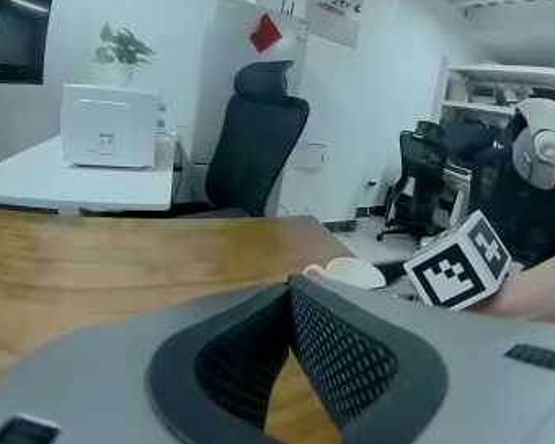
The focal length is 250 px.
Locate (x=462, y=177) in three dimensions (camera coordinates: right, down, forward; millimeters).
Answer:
(1616, -319, 1818)

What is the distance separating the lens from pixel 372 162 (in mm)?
2196

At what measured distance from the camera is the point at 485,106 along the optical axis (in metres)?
1.798

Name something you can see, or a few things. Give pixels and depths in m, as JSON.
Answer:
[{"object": "cup", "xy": [346, 275], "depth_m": 0.346}]

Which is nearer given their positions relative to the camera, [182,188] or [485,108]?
[182,188]

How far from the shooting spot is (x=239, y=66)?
1.003 m

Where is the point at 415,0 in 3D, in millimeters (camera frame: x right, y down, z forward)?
(1399, -2118, 1595)

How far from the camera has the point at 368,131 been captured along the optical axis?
1936 mm

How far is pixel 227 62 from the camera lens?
978 millimetres

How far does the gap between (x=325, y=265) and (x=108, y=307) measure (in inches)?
15.57

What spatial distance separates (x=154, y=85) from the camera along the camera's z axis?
4.418 ft

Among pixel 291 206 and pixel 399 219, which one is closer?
pixel 291 206

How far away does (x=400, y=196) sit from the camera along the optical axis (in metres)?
1.970

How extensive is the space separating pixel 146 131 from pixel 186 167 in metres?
0.581

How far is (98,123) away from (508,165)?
1.287 m

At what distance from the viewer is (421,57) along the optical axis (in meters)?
1.917

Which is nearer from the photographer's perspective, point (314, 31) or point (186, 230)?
point (186, 230)

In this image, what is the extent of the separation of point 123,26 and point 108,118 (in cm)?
111.6
